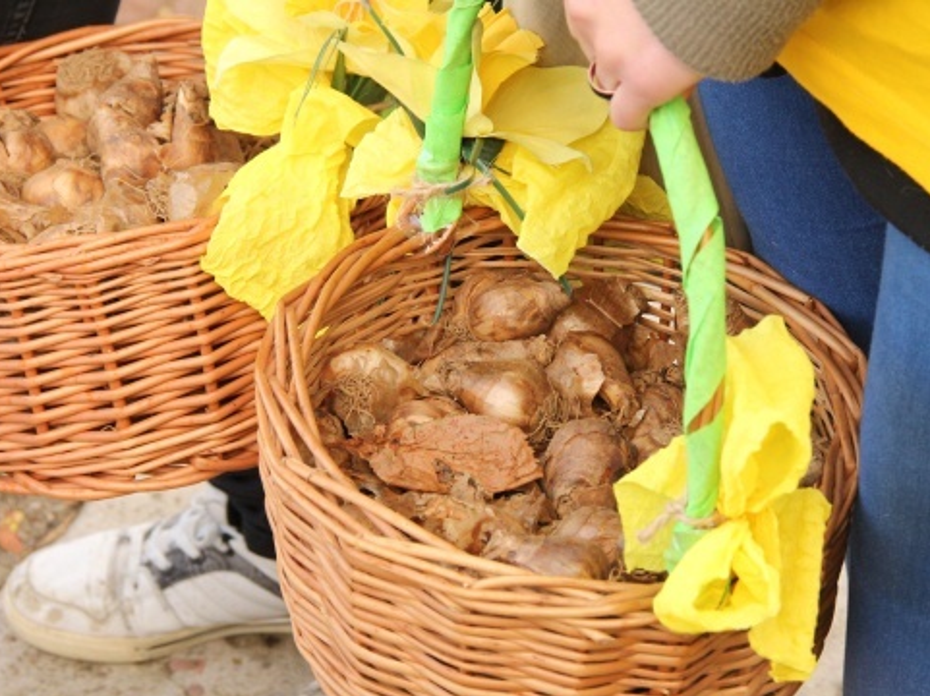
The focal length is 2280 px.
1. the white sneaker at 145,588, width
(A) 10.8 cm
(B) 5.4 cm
A
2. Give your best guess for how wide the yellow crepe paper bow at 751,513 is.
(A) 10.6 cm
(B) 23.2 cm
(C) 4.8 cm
A
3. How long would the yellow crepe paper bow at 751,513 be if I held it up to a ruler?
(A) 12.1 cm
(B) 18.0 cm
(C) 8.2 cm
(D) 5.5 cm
B
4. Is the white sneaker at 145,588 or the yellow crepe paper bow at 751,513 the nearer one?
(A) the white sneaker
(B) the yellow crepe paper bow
B
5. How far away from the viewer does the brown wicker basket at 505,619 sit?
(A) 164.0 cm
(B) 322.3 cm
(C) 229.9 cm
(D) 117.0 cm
D
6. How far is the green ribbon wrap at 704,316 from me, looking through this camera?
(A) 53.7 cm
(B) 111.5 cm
B
